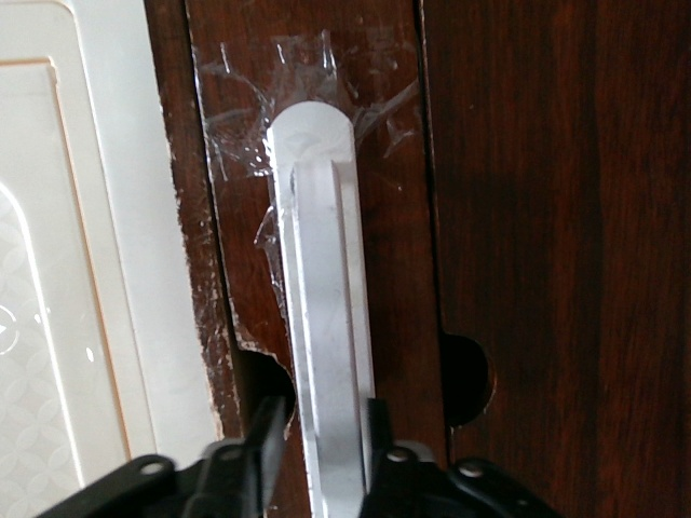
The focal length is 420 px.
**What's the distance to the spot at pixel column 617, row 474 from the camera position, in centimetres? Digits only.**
18

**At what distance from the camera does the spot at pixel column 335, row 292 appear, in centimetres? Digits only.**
14

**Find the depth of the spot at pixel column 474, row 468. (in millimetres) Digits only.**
107

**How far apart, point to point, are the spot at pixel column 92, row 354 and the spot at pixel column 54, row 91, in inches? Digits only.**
4

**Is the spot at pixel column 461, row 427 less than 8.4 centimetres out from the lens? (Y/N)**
N

